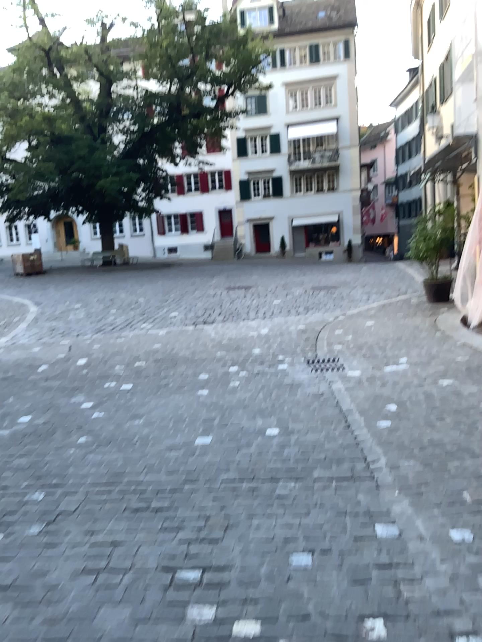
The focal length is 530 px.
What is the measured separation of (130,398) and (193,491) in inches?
74.8

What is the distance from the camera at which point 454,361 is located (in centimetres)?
480

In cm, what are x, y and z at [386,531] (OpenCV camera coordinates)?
(65, 97, 238)

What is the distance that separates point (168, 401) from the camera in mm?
4520

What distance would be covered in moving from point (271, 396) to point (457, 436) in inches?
64.3

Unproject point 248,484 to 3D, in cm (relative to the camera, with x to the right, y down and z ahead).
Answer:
(5, 93, 292)

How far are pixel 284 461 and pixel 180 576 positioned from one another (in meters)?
1.19

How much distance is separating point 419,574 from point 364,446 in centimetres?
128

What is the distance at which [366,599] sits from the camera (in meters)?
1.95

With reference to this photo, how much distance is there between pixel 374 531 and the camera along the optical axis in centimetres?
239

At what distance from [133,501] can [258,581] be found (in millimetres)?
943

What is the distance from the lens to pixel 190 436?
3.68 meters

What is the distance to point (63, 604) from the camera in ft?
6.53

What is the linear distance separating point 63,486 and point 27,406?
1.69 m

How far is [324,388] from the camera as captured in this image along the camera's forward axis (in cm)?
464

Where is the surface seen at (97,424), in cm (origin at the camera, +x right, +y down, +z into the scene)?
(-106, 82, 400)

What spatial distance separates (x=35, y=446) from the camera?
11.8 feet

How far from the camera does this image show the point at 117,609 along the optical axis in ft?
6.40
